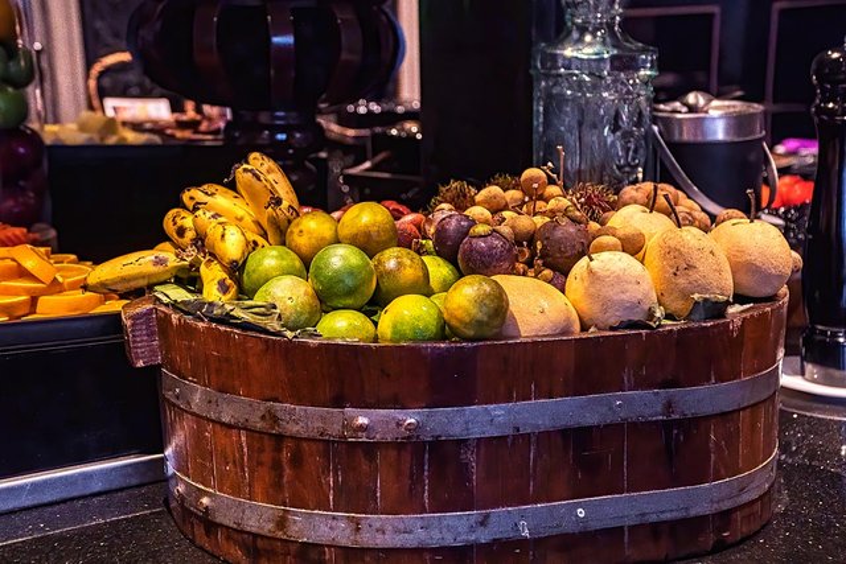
Operator: What's the z-distance of point (331, 1) from the camera? Answer in a sentence.
Robot: From the viewpoint of this photo, point (331, 1) is 1.97 m away.
Operator: please estimate depth for the ripe banana seen at (135, 271)
Answer in a sentence.
Robot: From the viewpoint of this photo, the ripe banana seen at (135, 271) is 1.52 m away.
Operator: Please report the distance between the lens and the green lime seen at (292, 301). Answer in a sentence.
Robot: The distance between the lens and the green lime seen at (292, 301) is 1.39 m.
Operator: What's the as-the-crow-flies distance from the ripe banana seen at (135, 271) to the metal lid seen at (710, 120)? Answer in a sentence.
Robot: Between the ripe banana seen at (135, 271) and the metal lid seen at (710, 120), the distance is 1.02 m.
Operator: Which one's further back, the orange melon slice seen at (69, 303) or point (397, 476)? Answer in a sentence.
Robot: Between the orange melon slice seen at (69, 303) and point (397, 476), the one lying at greater depth is the orange melon slice seen at (69, 303).
Operator: Estimate the camera's range to the metal lid. Answer in a sentence.
Robot: From the lens, the metal lid is about 2.19 m away.
